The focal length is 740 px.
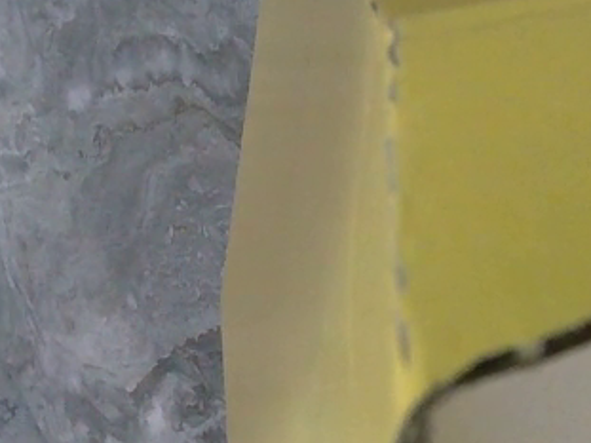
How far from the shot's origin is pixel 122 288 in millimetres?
422

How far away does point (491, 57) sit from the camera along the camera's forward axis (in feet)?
0.175

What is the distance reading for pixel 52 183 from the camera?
0.452 meters

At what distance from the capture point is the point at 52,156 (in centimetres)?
43.7

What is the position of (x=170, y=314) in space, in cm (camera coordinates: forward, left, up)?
(38.2, 6.4, -4.8)

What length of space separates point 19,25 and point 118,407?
251mm

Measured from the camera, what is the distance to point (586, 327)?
0.039 meters

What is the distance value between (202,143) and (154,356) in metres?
0.163

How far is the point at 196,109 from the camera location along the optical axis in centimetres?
29.6

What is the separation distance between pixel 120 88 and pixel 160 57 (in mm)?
44

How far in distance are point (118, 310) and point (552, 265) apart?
1.370ft

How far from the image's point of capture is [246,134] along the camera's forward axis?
0.267 m

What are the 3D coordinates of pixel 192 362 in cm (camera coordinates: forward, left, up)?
(38.0, 5.2, -7.2)

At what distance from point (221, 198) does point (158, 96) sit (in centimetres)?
5.3

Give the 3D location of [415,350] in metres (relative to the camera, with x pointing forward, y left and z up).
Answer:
(0.039, -0.006, -0.007)

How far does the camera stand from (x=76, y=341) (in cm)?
52.3

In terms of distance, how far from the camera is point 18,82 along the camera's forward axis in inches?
17.34
